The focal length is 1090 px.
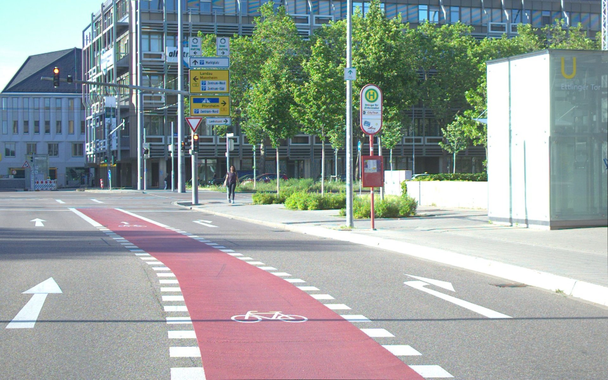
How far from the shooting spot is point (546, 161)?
2580 centimetres

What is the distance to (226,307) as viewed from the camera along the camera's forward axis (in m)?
12.0

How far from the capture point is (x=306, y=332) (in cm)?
1039

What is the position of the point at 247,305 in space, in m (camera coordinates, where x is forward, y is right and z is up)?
(12.36, -0.62, -1.35)

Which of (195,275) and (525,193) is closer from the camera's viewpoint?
(195,275)

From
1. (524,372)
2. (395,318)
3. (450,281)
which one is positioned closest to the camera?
(524,372)

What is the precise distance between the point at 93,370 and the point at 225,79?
1711 inches

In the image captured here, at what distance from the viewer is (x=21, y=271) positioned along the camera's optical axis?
16.0 meters

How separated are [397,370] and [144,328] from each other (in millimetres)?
3090

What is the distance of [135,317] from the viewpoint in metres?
11.1

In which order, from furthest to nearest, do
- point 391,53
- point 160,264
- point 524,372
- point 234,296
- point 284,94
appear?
1. point 284,94
2. point 391,53
3. point 160,264
4. point 234,296
5. point 524,372

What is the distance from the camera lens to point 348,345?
950cm

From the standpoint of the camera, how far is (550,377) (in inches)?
325

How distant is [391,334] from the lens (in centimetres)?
1023

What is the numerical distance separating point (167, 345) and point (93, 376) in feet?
5.07

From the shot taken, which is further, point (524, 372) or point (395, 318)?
point (395, 318)

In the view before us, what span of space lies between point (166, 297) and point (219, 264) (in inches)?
190

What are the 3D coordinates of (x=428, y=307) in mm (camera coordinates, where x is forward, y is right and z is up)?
(12373, 1446, -1374)

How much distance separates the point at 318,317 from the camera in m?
11.3

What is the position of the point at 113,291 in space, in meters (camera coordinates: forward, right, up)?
(13.47, -2.35, -1.30)

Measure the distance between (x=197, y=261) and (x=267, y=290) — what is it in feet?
14.5

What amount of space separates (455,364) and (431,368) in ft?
0.82

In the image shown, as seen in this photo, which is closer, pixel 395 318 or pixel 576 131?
pixel 395 318
